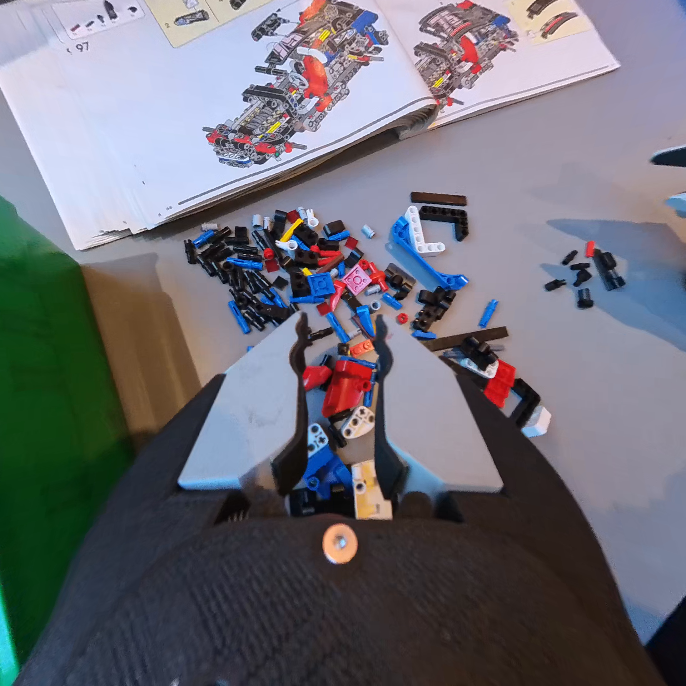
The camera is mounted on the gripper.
Query: How far from the camera would you say point (248,321) is (centimeters)? A rough figure will do. Leave out the unit.
Result: 19
Query: How far from the camera would you say point (285,33) is (centimeters)? A rough figure will do. Leave out the unit.
Result: 21
Query: How far from the camera would you say point (98,195) is (centimeters)? A rough figure will do. Leave out the unit.
Result: 19
Query: How far from the camera would you say point (572,227) is (centimeters)? A rough figure will do. Leave out the unit.
Result: 25
Query: How far from the camera would you say point (349,361) is (centimeters)? A rough figure will do. Leave out the unit.
Result: 18
Query: How far from the camera would you say point (233,646) is (centimeters)? A rough figure will do. Leave out the unit.
Result: 4
Query: Distance of point (501,499) from the lens (centimeters)? A rough figure will do. Leave out the unit.
Result: 6
